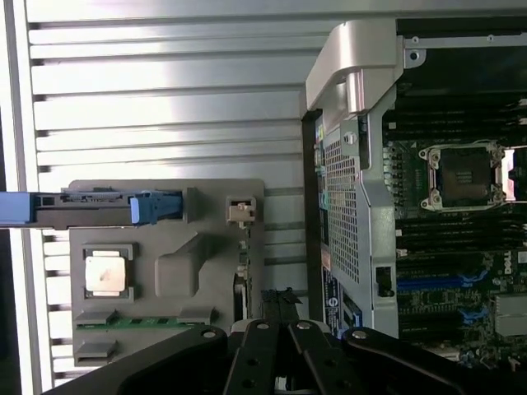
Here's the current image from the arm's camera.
Input: narrower than 2 inches, the CPU socket at [465, 174]? True or false?
Output: false
Input: What is the distance between the motherboard at [454, 155] and the CPU socket at [465, 174], measured point to point (inches)? Number only.
Output: 1.0
Input: For this image, determine the depth of the CPU socket at [465, 174]. Give it in inches. Number only.
Output: 14.1
